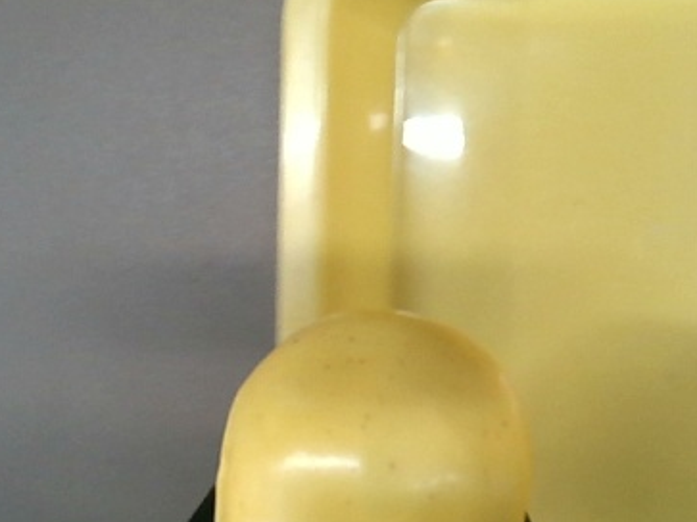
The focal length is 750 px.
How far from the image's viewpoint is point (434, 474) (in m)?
0.12

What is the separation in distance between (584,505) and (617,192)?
9.3 cm

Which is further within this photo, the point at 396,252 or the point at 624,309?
the point at 396,252

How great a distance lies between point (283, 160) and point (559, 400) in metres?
0.11

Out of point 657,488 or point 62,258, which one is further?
point 62,258

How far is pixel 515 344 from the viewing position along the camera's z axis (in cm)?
22.1

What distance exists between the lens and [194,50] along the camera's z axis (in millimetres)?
266

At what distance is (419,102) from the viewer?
0.23 m

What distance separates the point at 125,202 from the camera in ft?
0.93

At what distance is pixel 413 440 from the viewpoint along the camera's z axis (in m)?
0.12

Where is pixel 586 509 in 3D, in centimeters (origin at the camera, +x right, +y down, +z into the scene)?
(7.1, 7.4, 21.5)

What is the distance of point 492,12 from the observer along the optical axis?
0.22 meters

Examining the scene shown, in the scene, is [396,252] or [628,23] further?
[396,252]

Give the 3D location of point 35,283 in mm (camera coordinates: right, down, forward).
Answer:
(-124, 9, 308)

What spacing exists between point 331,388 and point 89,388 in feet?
0.64

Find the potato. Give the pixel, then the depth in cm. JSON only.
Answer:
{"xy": [371, 519], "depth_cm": 12.3}

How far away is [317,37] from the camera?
0.733ft

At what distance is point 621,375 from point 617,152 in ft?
0.21
